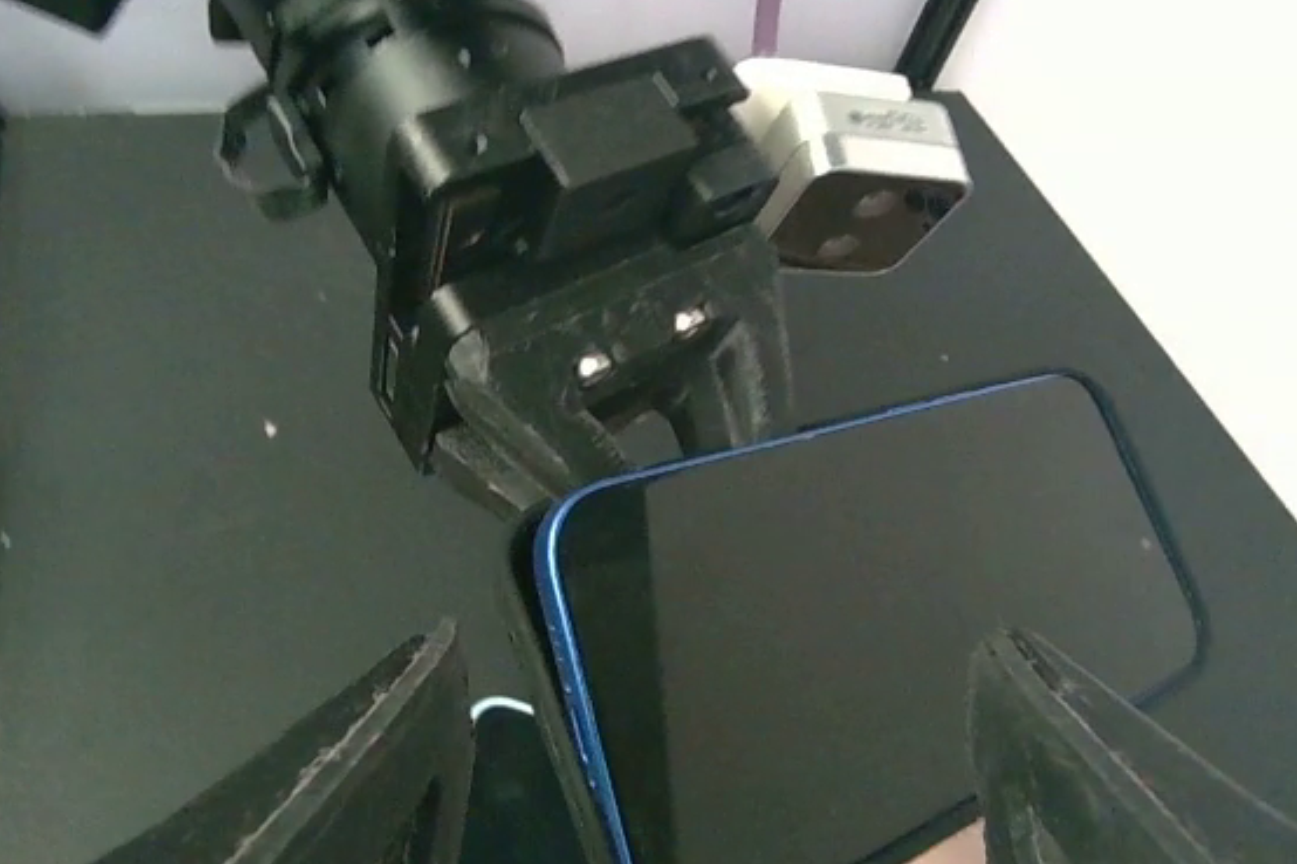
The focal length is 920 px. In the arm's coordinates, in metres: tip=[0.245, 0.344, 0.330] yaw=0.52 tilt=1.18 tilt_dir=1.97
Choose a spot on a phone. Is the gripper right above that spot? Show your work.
Phone: pixel (764, 614)
Where the gripper would land: (627, 801)
Error right in the picture: about 0.020 m
Error up in the picture: about 0.030 m
Picture right, in the arm's axes = (cos(yaw), sin(yaw)) = (cos(0.52), sin(0.52)) = (0.868, 0.497)
Picture up, in the arm's axes = (-sin(yaw), cos(yaw)) = (-0.497, 0.868)
Move = error right * picture right + error up * picture up = 0.020 * (0.868, 0.497) + 0.030 * (-0.497, 0.868) = (0.002, 0.036) m
Goal = tip + move = (0.245, 0.344) + (0.002, 0.036) = (0.247, 0.380) m
Distance to move = sqrt(0.002^2 + 0.036^2) = 0.036 m
Lined up (within 0.02 m)? 0.036 >= 0.02, so no
